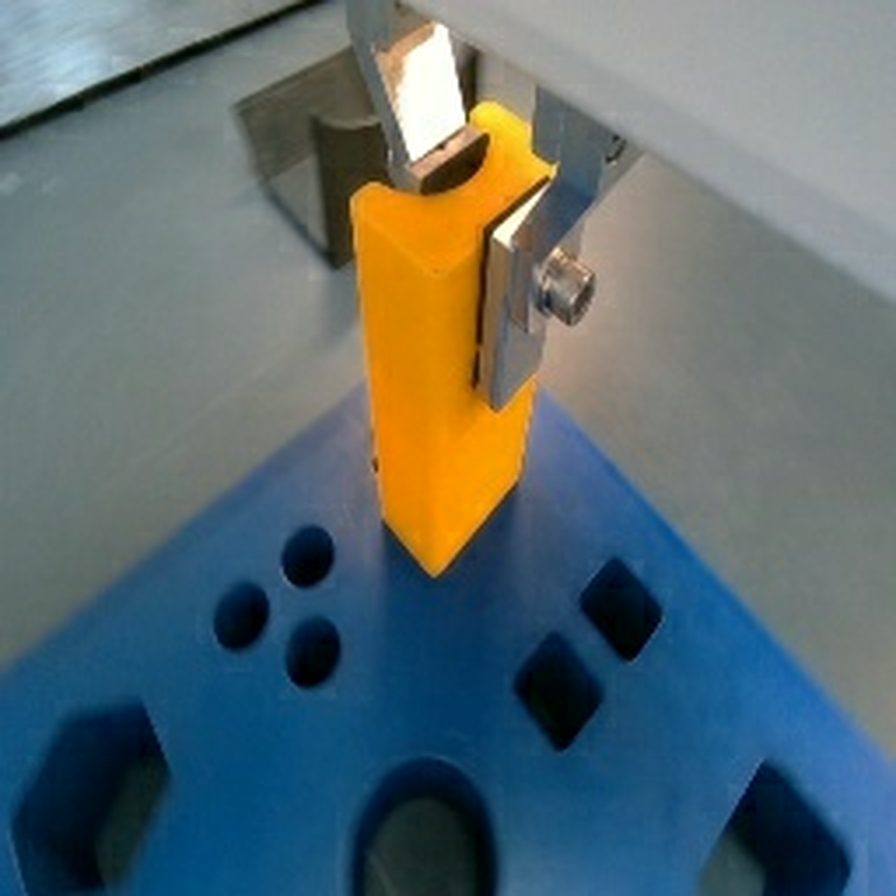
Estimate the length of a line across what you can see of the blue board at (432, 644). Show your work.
Physical span ≈ 24.1 cm
Edge pixels: (43, 644), (775, 644)
Span in the image = 775 - 43 = 732 px
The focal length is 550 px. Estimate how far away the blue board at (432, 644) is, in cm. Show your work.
Depth = focal length * physical span / span in the image = 550 * 24.1 / 732 = 18.1 cm
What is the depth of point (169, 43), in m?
0.426
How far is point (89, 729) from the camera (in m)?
0.172
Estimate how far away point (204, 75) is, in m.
0.427
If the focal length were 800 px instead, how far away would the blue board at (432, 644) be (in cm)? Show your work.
Depth = focal length * physical span / span in the image = 800 * 24.1 / 732 = 26.3 cm
